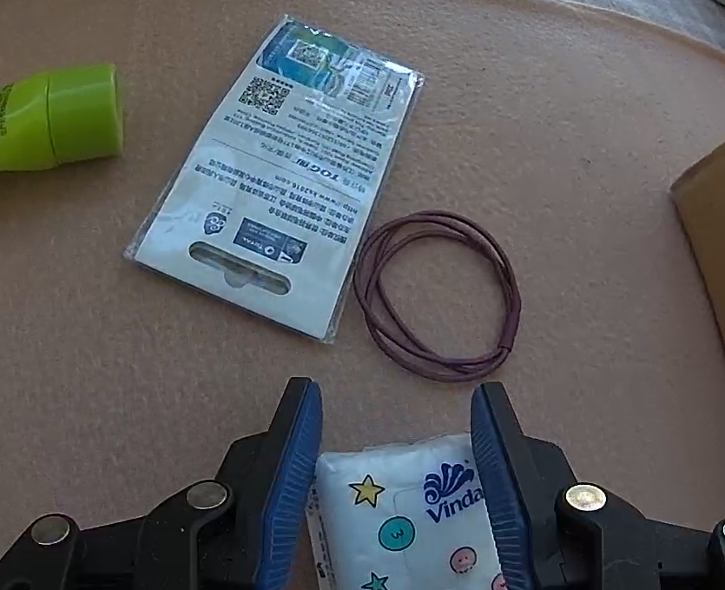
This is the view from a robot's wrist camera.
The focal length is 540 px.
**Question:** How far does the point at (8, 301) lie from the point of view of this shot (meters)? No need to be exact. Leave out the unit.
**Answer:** 0.12

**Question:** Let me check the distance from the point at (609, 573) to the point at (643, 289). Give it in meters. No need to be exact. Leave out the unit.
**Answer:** 0.15

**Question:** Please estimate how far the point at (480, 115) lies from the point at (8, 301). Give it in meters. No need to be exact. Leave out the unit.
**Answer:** 0.17

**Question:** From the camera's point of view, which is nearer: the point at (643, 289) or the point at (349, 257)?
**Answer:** point at (349, 257)

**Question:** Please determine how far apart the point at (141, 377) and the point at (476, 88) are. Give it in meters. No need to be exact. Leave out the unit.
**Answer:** 0.16

